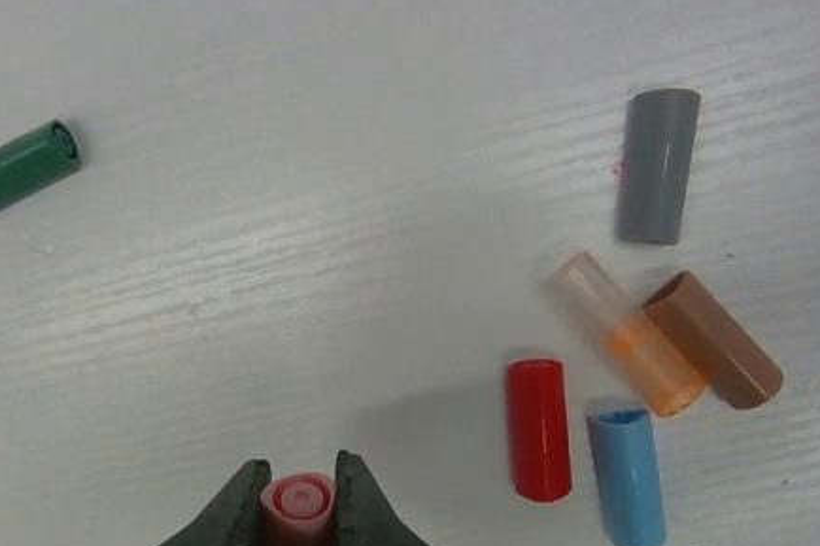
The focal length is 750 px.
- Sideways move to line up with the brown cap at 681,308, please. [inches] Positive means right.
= +3.1
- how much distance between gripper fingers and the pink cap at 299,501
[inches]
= 1.1
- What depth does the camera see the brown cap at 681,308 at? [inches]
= 6.0
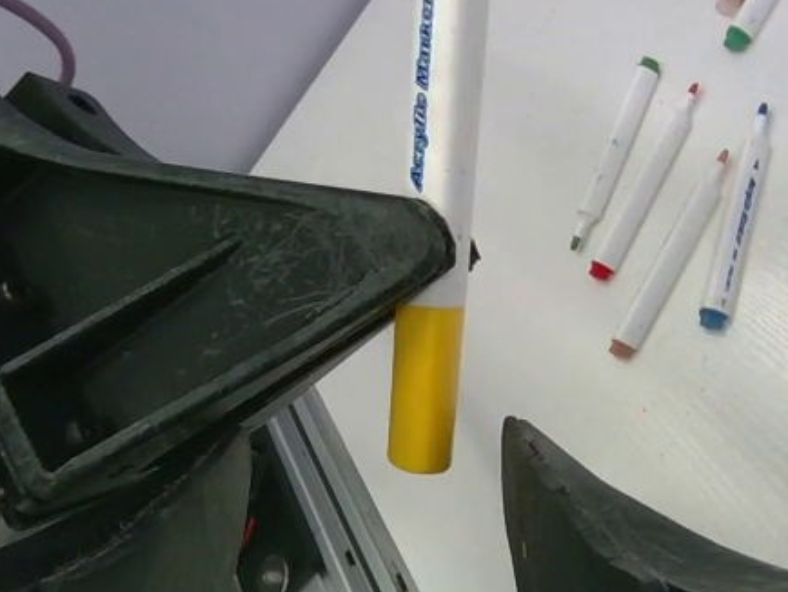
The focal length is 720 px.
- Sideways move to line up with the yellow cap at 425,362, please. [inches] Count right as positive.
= +0.4
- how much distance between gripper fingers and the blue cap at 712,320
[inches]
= 9.0
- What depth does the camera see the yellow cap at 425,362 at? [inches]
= 4.9
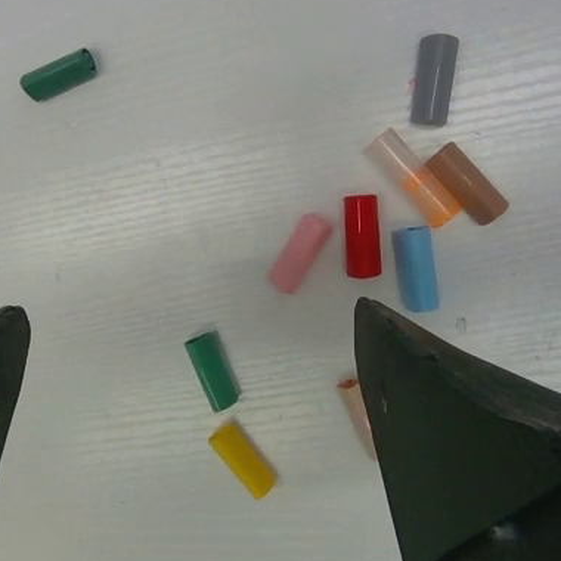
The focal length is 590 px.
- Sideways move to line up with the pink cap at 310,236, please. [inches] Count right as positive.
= +1.7
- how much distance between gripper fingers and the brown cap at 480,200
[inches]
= 4.6
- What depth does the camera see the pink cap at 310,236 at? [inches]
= 8.7
